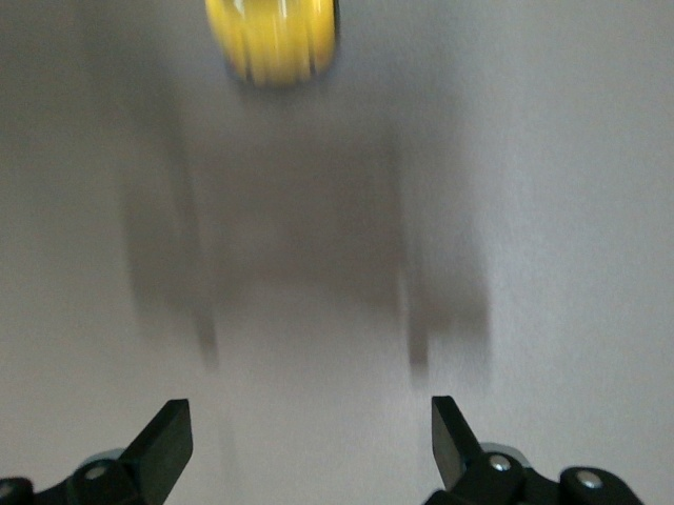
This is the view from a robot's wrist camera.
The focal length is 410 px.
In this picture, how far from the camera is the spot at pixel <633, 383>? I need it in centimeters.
around 15.9 cm
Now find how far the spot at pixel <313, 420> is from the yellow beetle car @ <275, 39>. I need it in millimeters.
around 153 mm
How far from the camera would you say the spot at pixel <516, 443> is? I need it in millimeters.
around 170 mm
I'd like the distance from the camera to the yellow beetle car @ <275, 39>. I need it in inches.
around 5.6 in
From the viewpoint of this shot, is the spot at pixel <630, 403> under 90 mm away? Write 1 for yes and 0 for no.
0
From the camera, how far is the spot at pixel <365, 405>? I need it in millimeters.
around 174 mm
